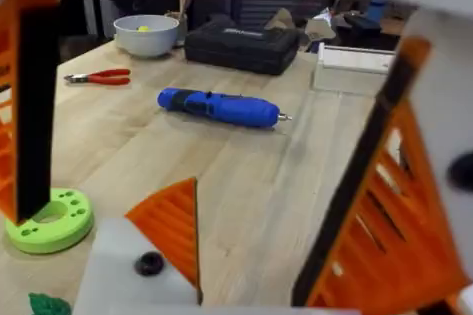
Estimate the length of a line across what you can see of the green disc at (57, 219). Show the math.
Physical span ≈ 8.6 cm
Edge pixels: (18, 248), (87, 199)
Span in the image = sqrt((87 - 18)^2 + (248 - 199)^2) = 85 px
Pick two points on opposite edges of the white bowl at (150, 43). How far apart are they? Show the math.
Physical span ≈ 13.6 cm
Edge pixels: (116, 36), (176, 36)
Span in the image = 176 - 116 = 60 px
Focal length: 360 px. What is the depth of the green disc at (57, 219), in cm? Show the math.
Depth = focal length * physical span / span in the image = 360 * 8.6 / 85 = 36.4 cm
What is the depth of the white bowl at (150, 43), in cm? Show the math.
Depth = focal length * physical span / span in the image = 360 * 13.6 / 60 = 81.6 cm
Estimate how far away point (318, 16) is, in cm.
142.3
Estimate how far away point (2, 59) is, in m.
0.132
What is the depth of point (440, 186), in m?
0.098
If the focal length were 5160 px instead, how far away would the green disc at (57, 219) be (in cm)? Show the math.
Depth = focal length * physical span / span in the image = 5160 * 8.6 / 85 = 522.1 cm
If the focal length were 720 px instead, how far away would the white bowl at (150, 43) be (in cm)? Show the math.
Depth = focal length * physical span / span in the image = 720 * 13.6 / 60 = 163.2 cm
